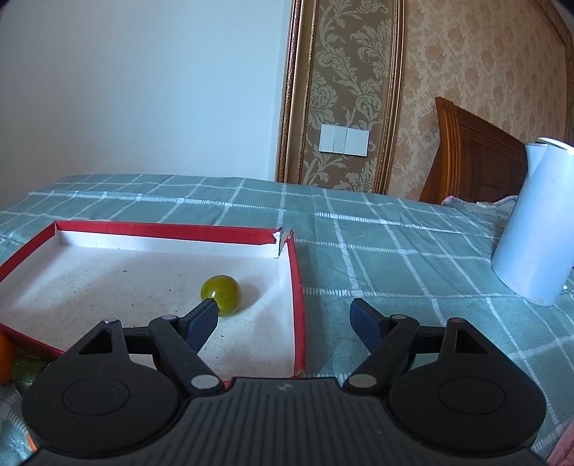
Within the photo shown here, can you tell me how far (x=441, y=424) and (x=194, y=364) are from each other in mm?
61

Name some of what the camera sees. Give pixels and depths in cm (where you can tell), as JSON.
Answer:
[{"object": "white cylinder", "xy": [531, 229]}, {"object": "orange fruit", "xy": [5, 353]}, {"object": "wooden headboard", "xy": [474, 154], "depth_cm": 89.7}, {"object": "green fruit", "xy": [224, 292], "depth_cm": 20.5}]

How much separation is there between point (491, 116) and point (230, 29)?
1265mm

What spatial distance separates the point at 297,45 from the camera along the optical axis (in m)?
0.63

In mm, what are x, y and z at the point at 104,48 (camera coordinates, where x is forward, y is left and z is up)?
(556, 587, 622)

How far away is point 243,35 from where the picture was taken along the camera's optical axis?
2.166 feet

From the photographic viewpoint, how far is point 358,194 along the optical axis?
1.932 ft

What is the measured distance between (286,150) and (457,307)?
0.66 metres

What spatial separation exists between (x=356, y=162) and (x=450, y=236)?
0.49 m

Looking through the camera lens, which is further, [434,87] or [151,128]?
[434,87]

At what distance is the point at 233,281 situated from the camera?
0.701 ft

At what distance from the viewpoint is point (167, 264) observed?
27.0 centimetres

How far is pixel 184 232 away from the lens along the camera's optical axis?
0.29m

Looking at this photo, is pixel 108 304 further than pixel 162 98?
No

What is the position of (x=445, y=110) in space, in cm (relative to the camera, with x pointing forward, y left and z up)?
(83.3, -63.6, 50.8)

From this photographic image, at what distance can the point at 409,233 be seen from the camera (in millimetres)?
422

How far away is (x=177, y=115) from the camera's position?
736 millimetres

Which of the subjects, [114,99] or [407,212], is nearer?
[407,212]
